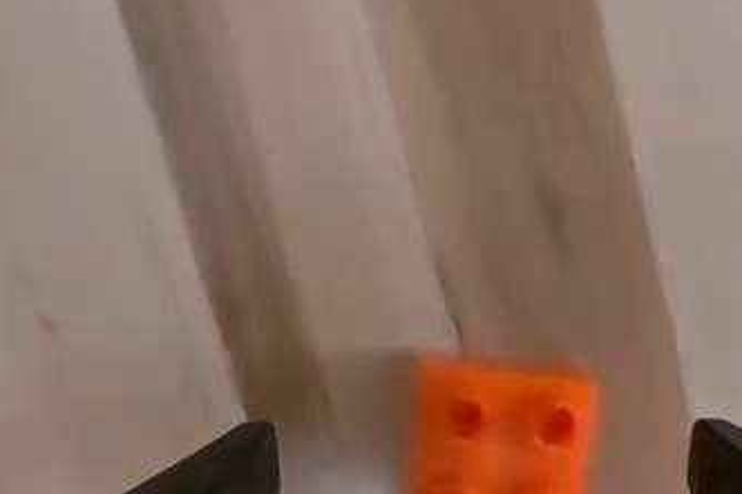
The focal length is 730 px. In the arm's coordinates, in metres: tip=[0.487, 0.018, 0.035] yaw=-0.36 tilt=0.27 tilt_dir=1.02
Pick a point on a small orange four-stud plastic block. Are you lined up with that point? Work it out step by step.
Small orange four-stud plastic block: pixel (506, 425)
Spot straight below the gripper: (476, 419)
Gap right in the picture ≈ 0.006 m
Gap up in the picture ≈ -0.002 m
Picture right, in the arm's axes = (cos(yaw), sin(yaw)) = (cos(-0.36), sin(-0.36)) = (0.936, -0.352)
Picture up, in the arm's axes = (-sin(yaw), cos(yaw)) = (0.352, 0.936)
Move = gap right × picture right + gap up × picture up = 0.006 × (0.936, -0.352) + (-0.002) × (0.352, 0.936) = (0.005, -0.004) m
Target = tip + move = (0.487, 0.018) + (0.005, -0.004) = (0.492, 0.014) m
Length of the move = √(0.005² + (-0.004)²) = 0.006 m
Lined up (within 0.02 m)? 0.006 < 0.02, so yes
